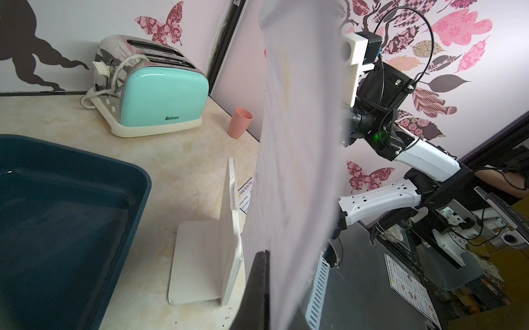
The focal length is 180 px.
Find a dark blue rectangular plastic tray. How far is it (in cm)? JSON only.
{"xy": [74, 195], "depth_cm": 34.6}
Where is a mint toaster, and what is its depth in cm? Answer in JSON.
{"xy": [153, 102], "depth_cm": 48.1}
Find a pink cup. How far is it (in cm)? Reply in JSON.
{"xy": [241, 118], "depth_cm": 70.7}
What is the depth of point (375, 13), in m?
0.614
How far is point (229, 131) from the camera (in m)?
0.763
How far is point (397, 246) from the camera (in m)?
0.863
